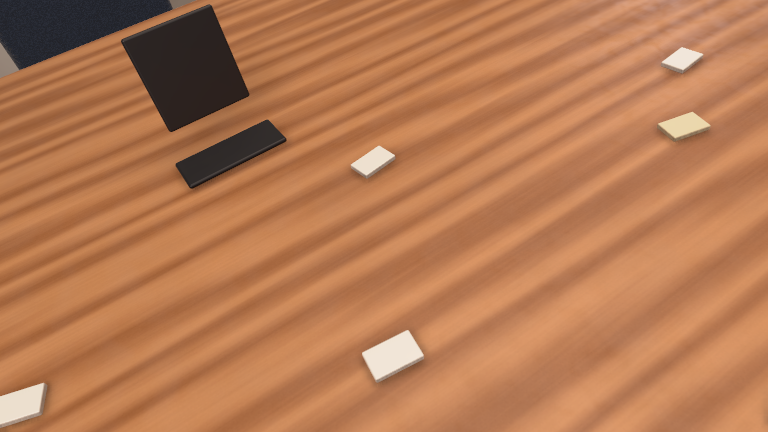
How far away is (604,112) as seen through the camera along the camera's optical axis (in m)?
0.800

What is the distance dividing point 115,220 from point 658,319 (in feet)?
2.288

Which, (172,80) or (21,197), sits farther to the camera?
(21,197)

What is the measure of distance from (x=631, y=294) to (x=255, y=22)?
2.988ft

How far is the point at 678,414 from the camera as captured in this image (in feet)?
1.635

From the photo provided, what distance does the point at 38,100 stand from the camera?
41.80 inches

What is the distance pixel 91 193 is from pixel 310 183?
1.113 feet

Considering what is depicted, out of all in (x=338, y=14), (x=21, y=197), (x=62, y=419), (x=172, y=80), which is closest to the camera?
(x=62, y=419)

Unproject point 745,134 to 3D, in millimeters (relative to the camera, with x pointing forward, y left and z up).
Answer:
(729, -468, 106)

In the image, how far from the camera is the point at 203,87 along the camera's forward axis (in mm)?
809

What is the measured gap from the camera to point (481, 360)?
0.562 m

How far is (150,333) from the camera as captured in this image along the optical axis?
64.4 centimetres

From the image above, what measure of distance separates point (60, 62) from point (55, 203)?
475 mm

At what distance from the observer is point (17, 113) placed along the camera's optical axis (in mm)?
1039

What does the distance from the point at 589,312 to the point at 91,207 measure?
27.13 inches

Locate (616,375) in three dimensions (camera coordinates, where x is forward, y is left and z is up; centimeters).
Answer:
(53.1, -22.0, -15.1)

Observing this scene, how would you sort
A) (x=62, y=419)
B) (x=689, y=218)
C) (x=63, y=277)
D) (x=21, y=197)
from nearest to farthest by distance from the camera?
(x=62, y=419) → (x=689, y=218) → (x=63, y=277) → (x=21, y=197)

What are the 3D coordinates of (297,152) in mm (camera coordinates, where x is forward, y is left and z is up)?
(838, 129, 95)

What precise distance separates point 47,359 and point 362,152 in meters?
0.469

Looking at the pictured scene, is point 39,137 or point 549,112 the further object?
point 39,137

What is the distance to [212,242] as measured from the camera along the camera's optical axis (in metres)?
0.732

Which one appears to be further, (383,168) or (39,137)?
(39,137)

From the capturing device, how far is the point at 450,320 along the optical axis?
599 millimetres
